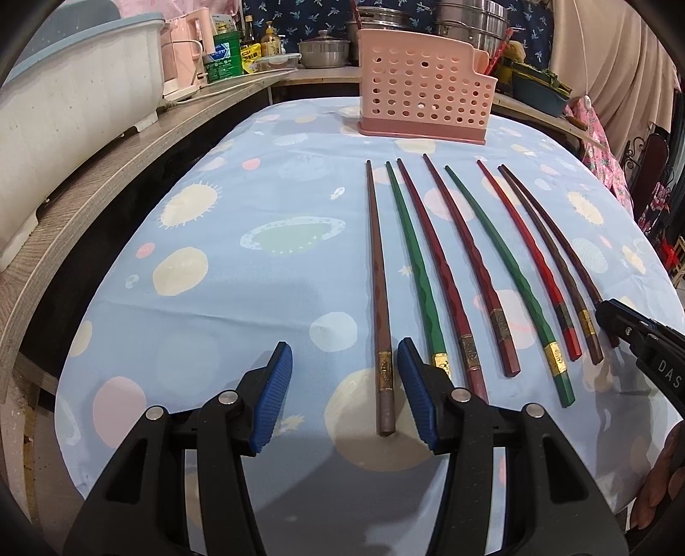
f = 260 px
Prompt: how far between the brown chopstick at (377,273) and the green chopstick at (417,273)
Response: 2.5 centimeters

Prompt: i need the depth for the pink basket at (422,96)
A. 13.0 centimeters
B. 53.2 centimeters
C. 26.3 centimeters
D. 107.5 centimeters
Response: C. 26.3 centimeters

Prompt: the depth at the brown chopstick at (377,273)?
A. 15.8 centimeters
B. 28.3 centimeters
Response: A. 15.8 centimeters

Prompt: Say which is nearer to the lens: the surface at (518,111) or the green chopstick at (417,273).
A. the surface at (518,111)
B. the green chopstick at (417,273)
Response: B. the green chopstick at (417,273)

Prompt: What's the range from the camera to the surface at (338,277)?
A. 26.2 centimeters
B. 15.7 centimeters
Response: B. 15.7 centimeters

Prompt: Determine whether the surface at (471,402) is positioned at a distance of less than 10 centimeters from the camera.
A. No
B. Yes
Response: B. Yes

